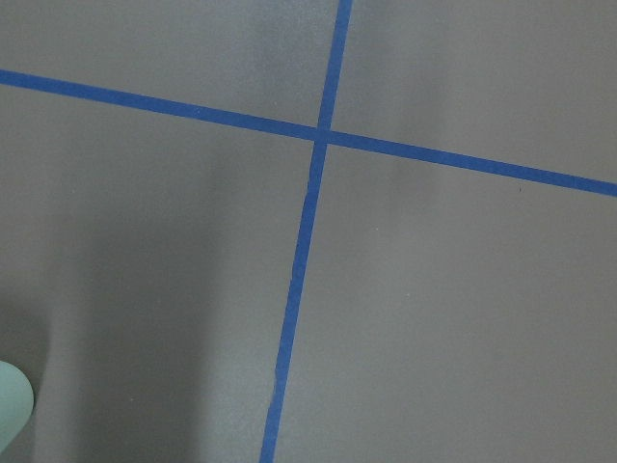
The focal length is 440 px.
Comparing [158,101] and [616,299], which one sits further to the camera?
[616,299]

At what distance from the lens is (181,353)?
325mm

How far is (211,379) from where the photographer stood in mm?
327

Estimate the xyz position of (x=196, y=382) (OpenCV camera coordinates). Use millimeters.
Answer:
(-82, 112, 326)

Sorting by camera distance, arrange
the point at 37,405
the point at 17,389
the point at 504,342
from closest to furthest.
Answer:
1. the point at 17,389
2. the point at 37,405
3. the point at 504,342

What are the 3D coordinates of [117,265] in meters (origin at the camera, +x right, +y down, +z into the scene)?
(-0.138, 0.026, 0.320)

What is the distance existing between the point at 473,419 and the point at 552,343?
86 millimetres

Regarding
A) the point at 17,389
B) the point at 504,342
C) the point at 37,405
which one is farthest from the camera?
the point at 504,342

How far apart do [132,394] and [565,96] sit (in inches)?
15.77

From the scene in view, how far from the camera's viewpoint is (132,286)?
321 millimetres

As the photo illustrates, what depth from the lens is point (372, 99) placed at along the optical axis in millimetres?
337

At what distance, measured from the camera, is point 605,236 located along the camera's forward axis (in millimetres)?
355

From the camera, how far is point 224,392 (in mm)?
328

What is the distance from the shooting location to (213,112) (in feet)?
1.07

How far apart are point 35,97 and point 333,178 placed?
0.22 meters

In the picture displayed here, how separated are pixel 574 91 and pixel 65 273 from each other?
0.41 metres

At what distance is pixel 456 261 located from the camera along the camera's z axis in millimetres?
344

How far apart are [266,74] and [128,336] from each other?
216mm

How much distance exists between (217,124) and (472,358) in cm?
26.4

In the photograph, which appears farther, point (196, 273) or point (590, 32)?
point (590, 32)

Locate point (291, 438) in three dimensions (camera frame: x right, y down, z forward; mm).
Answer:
(-13, 156, 333)

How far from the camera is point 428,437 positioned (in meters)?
0.34
